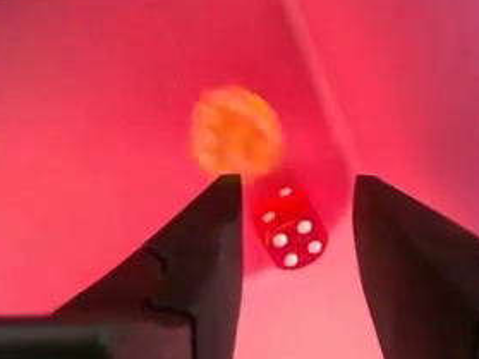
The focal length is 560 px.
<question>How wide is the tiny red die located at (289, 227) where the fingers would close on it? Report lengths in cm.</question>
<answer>1.3</answer>
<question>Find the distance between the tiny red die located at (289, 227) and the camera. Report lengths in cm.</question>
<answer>12.2</answer>
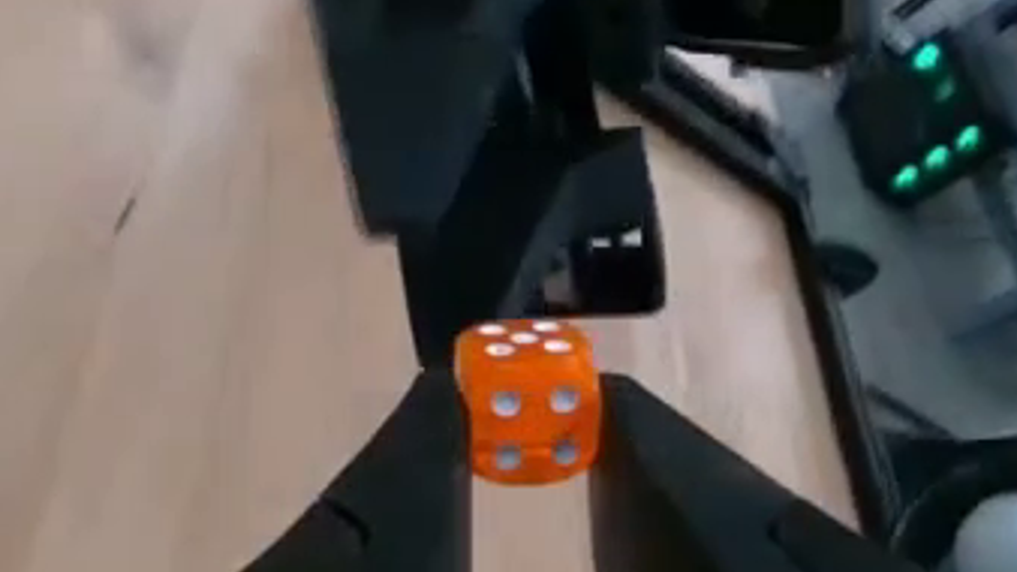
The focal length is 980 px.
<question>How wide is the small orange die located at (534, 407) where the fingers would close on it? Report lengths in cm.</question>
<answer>1.4</answer>
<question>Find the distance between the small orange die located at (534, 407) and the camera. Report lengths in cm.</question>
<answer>9.9</answer>
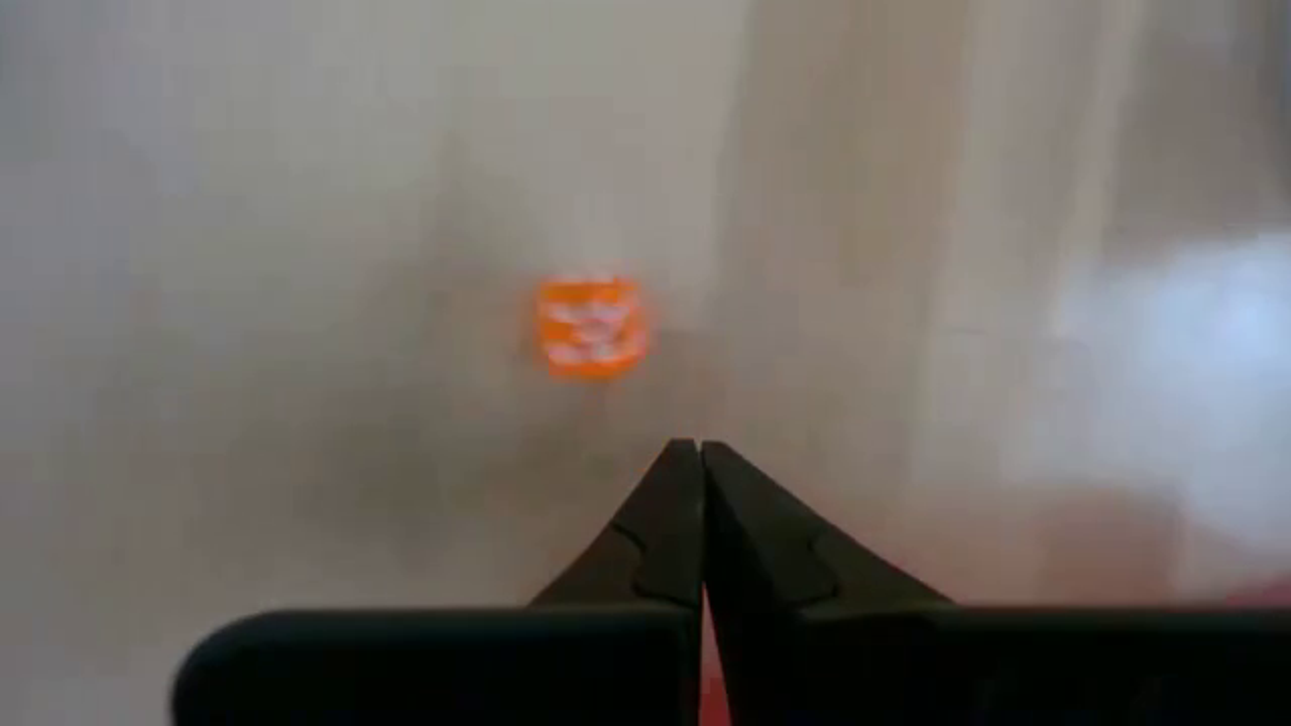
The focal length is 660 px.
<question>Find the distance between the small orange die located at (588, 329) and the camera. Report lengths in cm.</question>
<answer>10.9</answer>
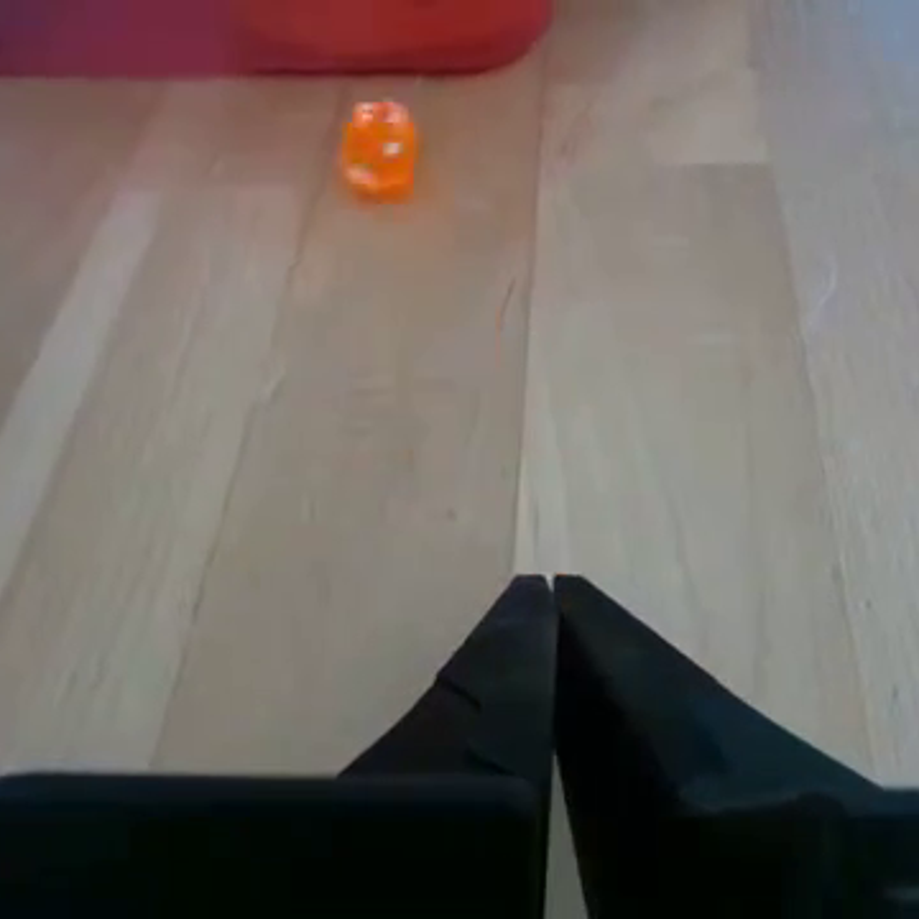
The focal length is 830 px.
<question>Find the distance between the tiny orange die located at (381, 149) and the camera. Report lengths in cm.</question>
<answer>17.6</answer>
